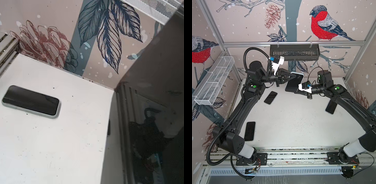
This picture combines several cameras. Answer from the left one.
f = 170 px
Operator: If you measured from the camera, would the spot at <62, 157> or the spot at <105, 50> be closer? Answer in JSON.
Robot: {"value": "spot at <62, 157>"}
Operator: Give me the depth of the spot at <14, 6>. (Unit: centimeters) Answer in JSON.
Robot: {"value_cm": 65.3}
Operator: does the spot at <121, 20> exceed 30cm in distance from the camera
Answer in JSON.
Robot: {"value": true}
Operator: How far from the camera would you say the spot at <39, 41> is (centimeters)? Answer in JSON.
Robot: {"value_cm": 71.8}
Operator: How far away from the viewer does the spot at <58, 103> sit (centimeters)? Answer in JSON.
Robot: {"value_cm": 56.2}
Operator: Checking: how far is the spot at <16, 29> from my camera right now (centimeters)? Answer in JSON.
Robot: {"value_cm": 70.0}
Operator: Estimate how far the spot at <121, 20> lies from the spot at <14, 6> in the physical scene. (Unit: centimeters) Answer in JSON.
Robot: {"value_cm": 36.8}
